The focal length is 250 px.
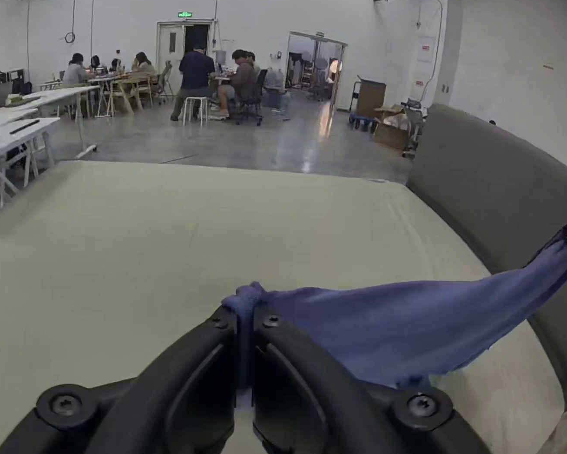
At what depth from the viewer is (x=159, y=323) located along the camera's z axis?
464mm

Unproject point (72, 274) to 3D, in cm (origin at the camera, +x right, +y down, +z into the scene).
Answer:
(-53.7, 14.5, 47.9)

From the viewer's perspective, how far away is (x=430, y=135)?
1.14m

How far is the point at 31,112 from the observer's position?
840mm

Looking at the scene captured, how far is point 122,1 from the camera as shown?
345.2 centimetres

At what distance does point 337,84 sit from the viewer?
20.876ft

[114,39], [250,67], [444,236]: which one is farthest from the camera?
[114,39]

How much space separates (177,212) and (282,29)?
667.8cm

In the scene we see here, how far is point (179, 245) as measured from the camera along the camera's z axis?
0.67 m

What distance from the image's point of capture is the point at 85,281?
0.48 m

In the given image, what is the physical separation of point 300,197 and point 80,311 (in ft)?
2.87

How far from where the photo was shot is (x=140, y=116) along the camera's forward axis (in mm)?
3591

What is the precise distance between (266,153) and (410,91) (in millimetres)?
6700

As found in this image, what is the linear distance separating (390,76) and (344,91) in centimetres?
176.1

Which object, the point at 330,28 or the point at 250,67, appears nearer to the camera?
the point at 250,67

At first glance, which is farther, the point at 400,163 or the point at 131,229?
the point at 400,163

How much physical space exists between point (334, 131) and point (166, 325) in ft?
15.67

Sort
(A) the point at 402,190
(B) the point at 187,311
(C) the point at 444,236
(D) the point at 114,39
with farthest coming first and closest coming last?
(D) the point at 114,39 > (A) the point at 402,190 > (C) the point at 444,236 > (B) the point at 187,311

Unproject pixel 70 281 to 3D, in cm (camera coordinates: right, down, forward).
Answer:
(-52.7, 16.0, 46.1)

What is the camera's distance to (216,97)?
3614 mm

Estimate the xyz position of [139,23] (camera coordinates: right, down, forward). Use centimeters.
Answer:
(-347.5, -513.3, 400.5)

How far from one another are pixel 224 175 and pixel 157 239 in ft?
1.66
